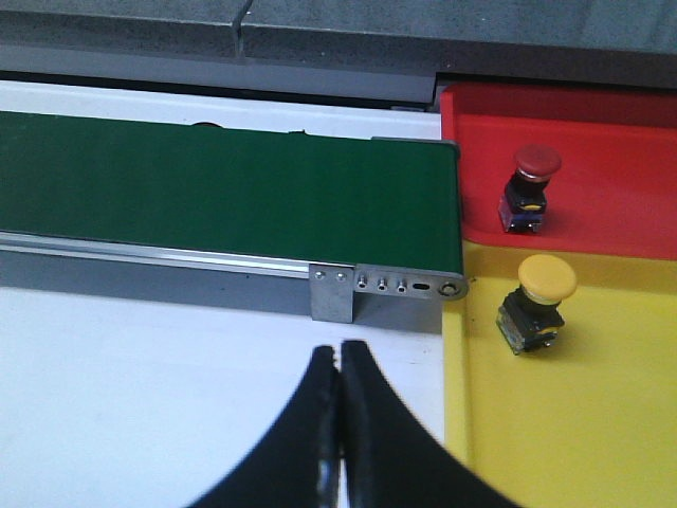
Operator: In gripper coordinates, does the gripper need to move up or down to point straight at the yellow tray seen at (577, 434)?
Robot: down
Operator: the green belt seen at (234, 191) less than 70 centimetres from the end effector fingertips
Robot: Yes.
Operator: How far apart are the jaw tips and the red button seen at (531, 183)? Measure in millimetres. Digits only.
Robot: 371
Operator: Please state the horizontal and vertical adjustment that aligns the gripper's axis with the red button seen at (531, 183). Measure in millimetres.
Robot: right: 160 and down: 38
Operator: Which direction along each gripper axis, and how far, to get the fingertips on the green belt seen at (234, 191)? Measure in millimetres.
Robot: left: 87, down: 39 and forward: 310
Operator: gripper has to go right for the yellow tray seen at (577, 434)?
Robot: Yes.
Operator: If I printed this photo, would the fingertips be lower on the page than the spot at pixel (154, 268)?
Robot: Yes.
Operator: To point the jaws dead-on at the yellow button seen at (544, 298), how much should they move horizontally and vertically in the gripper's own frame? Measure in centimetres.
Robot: right: 13.3 and down: 8.6
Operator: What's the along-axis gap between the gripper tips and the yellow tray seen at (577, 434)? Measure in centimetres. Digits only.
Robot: 19.0
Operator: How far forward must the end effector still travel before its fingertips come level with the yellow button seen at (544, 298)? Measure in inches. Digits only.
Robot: 8.4
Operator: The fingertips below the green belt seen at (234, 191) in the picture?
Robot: Yes.
